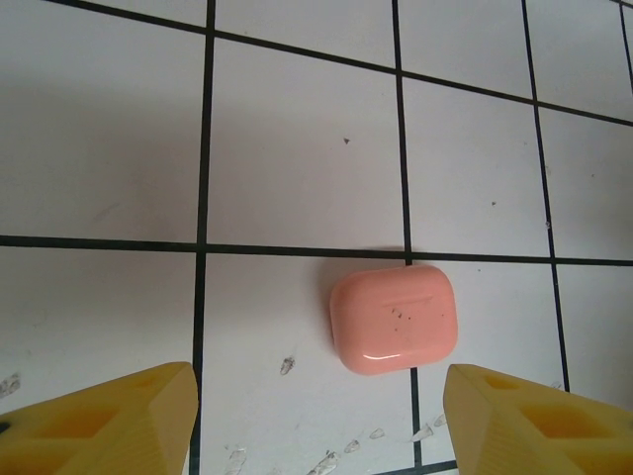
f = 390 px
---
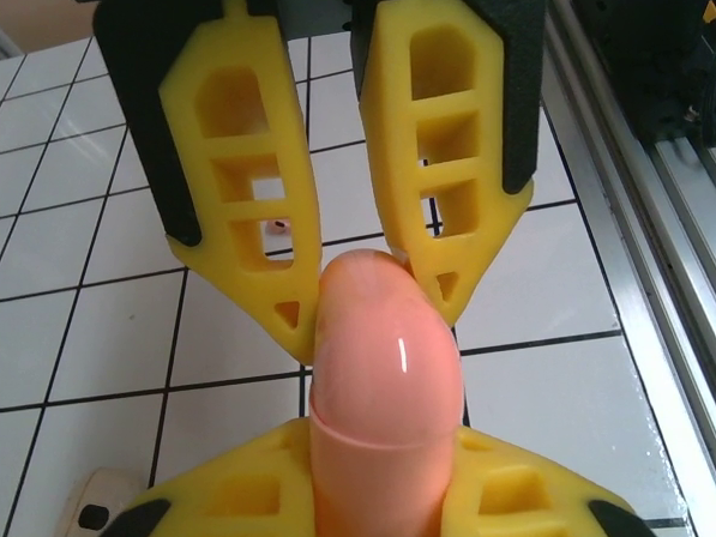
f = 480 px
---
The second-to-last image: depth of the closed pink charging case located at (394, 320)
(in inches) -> 6.5
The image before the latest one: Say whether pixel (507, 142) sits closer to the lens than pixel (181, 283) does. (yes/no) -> No
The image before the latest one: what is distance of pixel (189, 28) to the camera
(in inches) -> 6.9
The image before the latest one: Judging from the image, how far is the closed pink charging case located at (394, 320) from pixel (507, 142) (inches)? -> 5.5
